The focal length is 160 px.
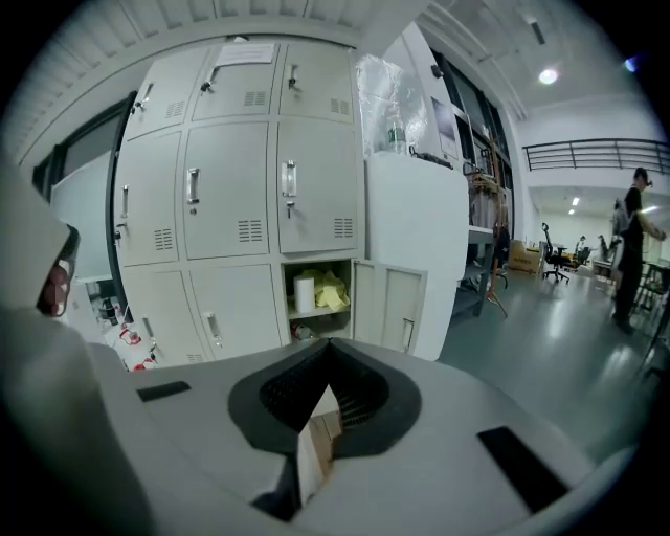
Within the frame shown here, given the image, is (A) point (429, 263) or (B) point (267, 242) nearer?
(B) point (267, 242)

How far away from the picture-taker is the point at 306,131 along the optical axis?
411 millimetres

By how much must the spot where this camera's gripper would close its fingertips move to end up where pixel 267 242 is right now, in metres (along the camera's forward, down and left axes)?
(0.344, -0.121, 0.193)

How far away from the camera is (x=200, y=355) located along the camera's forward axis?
42.6 centimetres

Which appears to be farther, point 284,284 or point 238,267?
point 284,284

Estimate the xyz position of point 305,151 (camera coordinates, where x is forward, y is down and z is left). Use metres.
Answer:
(0.425, -0.353, 0.090)

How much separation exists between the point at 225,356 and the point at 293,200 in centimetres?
59.1

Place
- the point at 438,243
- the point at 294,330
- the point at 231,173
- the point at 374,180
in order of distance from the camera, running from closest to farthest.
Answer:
the point at 231,173 < the point at 374,180 < the point at 438,243 < the point at 294,330

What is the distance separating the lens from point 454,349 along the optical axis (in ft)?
2.69

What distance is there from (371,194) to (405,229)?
0.18 metres

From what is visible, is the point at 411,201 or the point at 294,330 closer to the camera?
the point at 411,201

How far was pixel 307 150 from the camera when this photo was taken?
0.43m

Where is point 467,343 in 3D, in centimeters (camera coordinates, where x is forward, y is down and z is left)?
(84.4, 55.5, -93.3)

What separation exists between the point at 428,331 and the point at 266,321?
71.3 centimetres

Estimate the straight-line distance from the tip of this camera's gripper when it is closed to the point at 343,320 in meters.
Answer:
0.75

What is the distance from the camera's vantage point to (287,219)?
17.43 inches

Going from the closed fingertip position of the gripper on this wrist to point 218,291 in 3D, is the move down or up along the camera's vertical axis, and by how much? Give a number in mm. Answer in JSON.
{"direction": "down", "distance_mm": 31}

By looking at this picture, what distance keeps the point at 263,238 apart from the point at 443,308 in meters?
0.83

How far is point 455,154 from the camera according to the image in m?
1.17

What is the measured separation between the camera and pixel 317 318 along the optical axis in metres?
0.87

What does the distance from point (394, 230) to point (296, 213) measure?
1.089 ft

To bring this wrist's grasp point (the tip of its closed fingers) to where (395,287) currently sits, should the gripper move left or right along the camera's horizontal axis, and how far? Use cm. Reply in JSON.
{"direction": "right", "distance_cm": 18.4}

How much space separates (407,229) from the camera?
1.752ft

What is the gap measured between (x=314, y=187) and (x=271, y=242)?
0.21 meters

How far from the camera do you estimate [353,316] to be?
1.952 ft

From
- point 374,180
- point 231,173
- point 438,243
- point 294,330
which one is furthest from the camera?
point 294,330

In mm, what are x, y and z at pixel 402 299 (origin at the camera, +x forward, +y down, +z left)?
(427, 101, -196)
